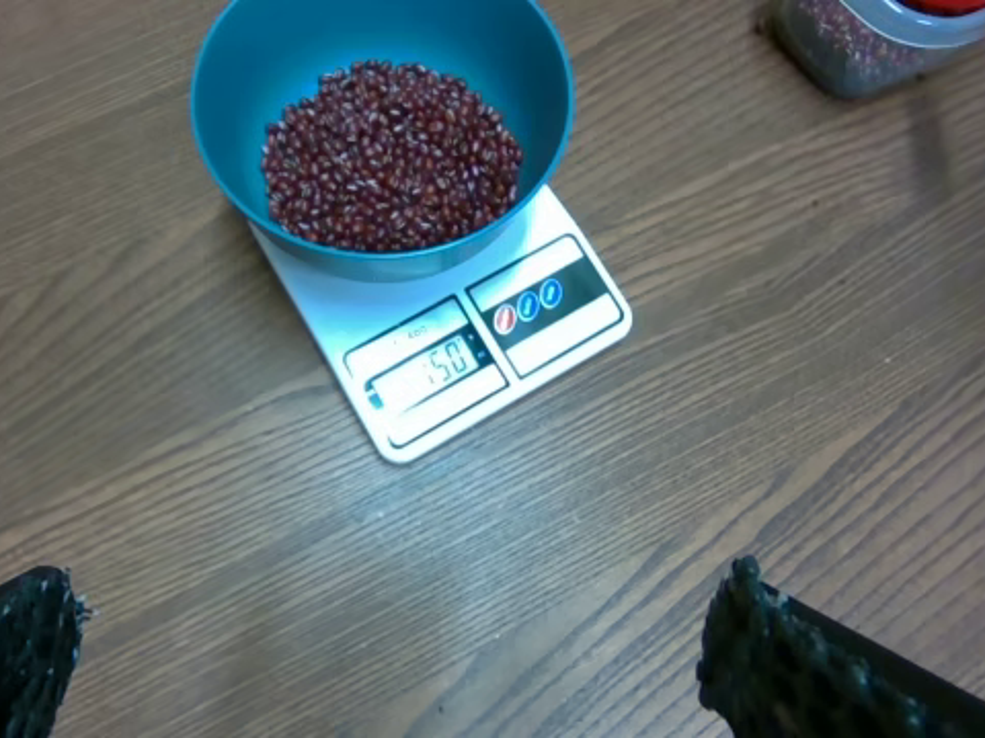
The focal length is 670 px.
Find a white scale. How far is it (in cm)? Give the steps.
Location: (448, 341)
Edges: (323, 351), (565, 213)
Size in the image = √((565 − 323)² + (351 − 213)²) = 279 px
Physical size ≈ 15.1 cm
Depth = focal length × physical size ÷ size in the image = 670 × 15.1 ÷ 279 = 36.3 cm
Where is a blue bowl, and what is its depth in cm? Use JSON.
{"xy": [280, 42], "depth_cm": 33.4}
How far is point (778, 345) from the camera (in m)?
0.36
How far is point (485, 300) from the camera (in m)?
0.35
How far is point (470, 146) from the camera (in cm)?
33.9
